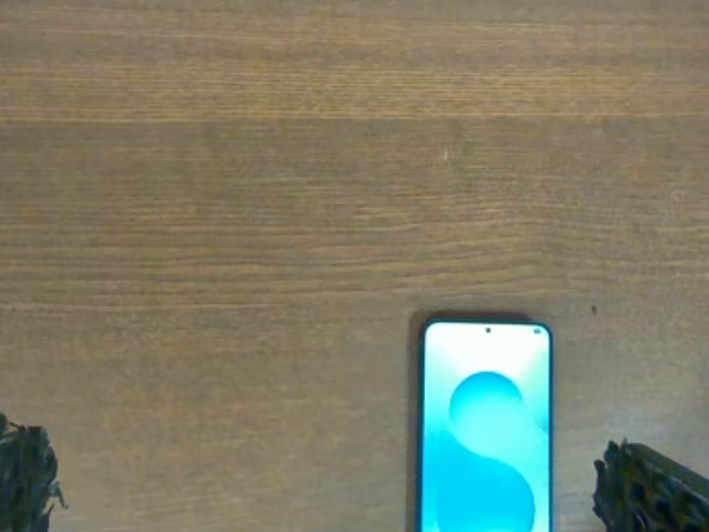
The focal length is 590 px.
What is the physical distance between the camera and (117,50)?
329 millimetres

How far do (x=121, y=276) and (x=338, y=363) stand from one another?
5.02 inches

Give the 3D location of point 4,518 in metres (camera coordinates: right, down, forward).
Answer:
(-0.050, 0.036, 0.083)

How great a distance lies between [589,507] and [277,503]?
0.178 metres

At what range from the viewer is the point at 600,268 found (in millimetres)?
359

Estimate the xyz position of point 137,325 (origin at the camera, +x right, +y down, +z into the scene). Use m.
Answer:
(-0.117, 0.032, 0.316)

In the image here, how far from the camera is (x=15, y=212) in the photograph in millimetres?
312

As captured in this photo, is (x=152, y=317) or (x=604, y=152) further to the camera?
(x=604, y=152)

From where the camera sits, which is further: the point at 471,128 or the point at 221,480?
the point at 471,128

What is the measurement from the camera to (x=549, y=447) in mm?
333

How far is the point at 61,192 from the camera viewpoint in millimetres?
317

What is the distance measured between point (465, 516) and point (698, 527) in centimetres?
26.7

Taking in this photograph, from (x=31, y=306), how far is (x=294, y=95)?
0.607 feet

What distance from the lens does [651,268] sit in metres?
0.364

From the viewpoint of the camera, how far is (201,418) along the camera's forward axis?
1.036ft

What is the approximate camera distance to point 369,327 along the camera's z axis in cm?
33.5

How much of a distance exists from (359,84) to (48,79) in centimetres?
17.5

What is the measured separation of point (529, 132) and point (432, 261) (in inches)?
3.98

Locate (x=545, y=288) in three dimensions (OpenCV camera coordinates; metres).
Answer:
(0.113, 0.013, 0.353)

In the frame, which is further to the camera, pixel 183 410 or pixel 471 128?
pixel 471 128

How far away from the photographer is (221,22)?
340mm
